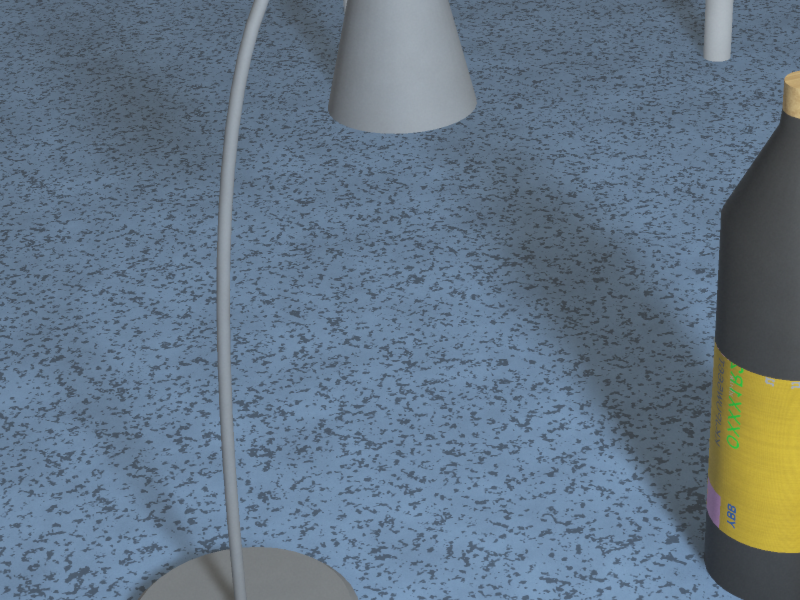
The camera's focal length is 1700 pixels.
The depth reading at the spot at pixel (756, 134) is 159.7 cm.
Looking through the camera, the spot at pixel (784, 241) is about 88.7 cm away.
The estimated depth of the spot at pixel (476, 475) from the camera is 112.8 cm.
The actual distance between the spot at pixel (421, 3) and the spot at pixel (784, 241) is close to 22.7 cm.
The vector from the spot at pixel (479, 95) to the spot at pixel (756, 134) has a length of 28.4 cm.
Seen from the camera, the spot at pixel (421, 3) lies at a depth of 89.5 cm.
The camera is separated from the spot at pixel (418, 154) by 159.2 cm.
